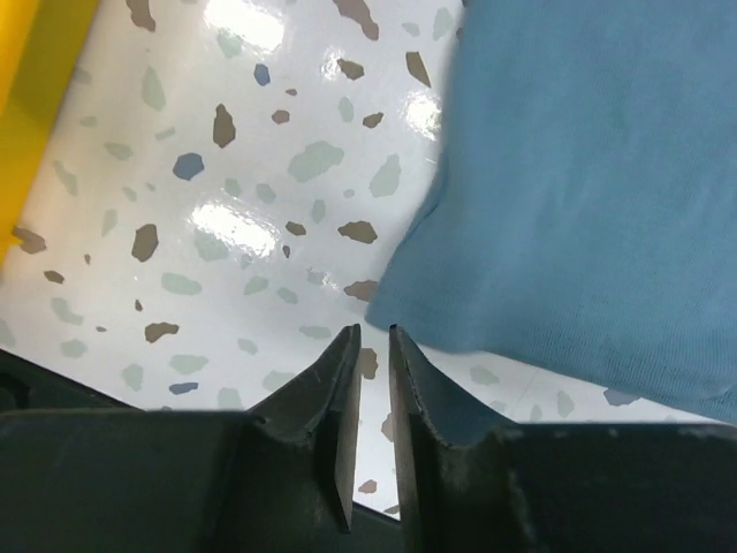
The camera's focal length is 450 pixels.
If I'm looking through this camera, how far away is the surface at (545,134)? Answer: Approximately 215 mm.
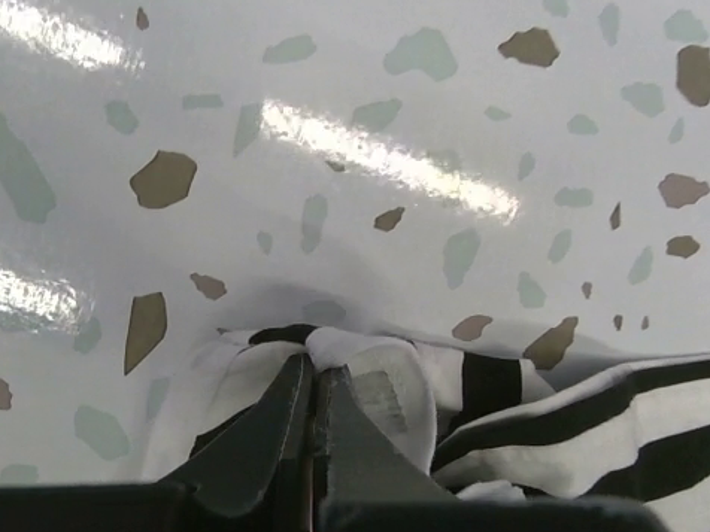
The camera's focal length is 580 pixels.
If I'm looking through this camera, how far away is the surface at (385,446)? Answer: Approximately 88 mm.
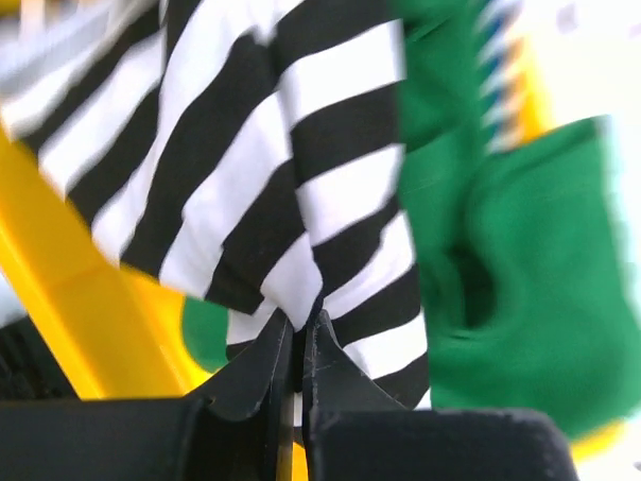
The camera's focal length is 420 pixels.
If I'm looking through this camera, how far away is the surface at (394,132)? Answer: Approximately 157 mm.
